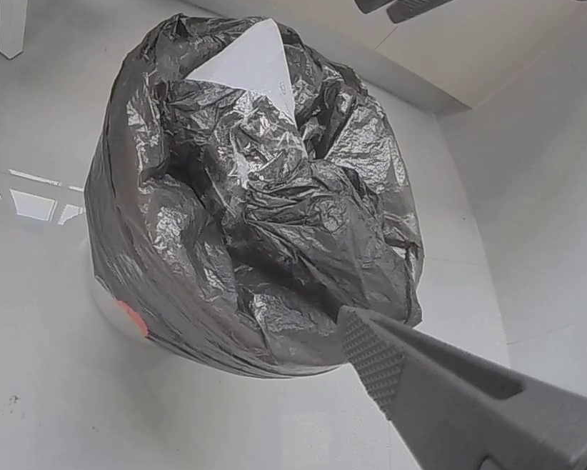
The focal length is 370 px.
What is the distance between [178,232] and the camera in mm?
165

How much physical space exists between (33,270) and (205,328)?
0.824ft

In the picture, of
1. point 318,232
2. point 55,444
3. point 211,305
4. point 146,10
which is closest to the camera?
point 211,305

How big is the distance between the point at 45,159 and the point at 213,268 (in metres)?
0.317

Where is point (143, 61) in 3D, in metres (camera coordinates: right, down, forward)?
(-0.087, -0.103, 0.192)

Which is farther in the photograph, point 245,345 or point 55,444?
point 55,444

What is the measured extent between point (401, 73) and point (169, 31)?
2.730 ft

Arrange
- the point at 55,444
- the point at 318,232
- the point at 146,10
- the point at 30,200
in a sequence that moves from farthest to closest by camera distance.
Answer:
1. the point at 146,10
2. the point at 30,200
3. the point at 55,444
4. the point at 318,232

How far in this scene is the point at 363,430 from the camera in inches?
21.20

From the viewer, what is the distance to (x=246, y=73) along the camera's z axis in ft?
0.675

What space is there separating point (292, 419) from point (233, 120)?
1.320ft

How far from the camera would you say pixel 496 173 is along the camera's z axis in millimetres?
957

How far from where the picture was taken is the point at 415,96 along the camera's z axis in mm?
1016

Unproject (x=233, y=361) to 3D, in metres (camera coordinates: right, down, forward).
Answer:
(-0.029, 0.069, 0.203)

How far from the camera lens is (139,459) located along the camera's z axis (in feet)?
1.109

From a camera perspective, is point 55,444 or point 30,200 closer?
point 55,444

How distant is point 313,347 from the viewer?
195 mm

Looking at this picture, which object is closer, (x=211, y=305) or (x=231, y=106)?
(x=211, y=305)

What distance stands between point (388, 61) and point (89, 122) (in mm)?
742

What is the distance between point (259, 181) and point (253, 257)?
1.54 inches

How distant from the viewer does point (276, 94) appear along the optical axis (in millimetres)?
212

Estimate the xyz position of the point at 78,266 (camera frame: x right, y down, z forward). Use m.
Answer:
(-0.220, 0.044, 0.351)

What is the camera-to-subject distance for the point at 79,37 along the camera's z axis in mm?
426
